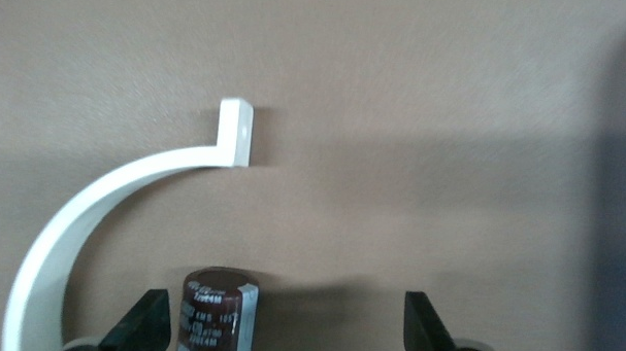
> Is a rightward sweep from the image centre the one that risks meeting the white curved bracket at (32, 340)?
no
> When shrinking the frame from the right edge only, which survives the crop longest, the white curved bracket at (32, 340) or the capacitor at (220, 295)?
the white curved bracket
